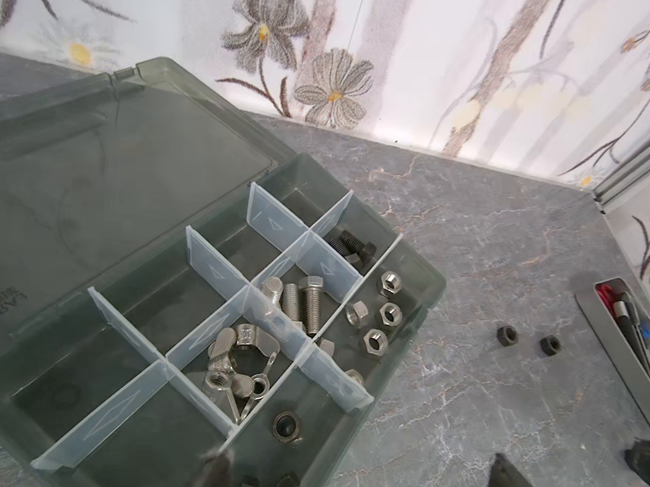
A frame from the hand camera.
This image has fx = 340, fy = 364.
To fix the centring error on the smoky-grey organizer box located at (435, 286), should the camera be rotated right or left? right
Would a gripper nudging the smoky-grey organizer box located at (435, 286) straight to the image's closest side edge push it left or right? right
